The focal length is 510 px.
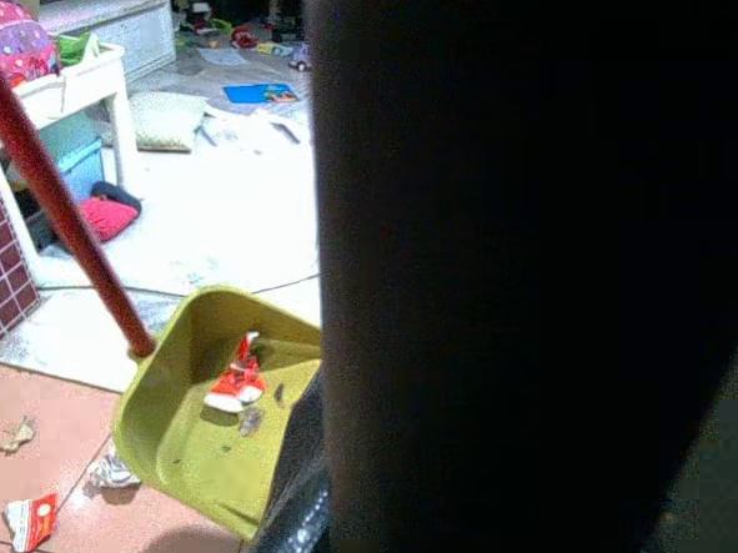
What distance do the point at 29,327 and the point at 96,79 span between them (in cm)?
59.8

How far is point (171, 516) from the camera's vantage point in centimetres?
81.8

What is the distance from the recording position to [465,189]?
6.2 cm

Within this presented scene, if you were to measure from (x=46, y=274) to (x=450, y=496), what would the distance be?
136.7 cm

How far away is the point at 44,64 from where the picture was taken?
1.064 m

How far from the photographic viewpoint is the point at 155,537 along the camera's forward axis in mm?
791

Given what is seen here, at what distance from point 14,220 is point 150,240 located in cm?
34.9

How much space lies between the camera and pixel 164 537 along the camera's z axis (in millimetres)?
792

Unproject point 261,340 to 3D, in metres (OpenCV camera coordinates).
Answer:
(-0.139, 0.082, 0.660)

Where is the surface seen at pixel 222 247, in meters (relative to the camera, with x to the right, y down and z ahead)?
(-0.391, -0.077, 1.363)

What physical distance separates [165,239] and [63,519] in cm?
75.0

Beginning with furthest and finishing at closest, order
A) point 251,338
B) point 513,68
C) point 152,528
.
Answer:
point 152,528 > point 251,338 > point 513,68

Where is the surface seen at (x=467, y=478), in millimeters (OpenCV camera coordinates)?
(13, 27, 66)

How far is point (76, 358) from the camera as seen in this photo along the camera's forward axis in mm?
1022

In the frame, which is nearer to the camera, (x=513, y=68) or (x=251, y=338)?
(x=513, y=68)

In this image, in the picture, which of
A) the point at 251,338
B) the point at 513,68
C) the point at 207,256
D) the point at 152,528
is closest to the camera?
the point at 513,68

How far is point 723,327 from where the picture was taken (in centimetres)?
6.2

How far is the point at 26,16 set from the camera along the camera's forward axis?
41.27 inches

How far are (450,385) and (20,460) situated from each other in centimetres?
102.8

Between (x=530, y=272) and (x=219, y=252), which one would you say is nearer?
(x=530, y=272)

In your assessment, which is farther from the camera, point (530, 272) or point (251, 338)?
point (251, 338)

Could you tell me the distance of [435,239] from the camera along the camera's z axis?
63 millimetres

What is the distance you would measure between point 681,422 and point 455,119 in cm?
4.8
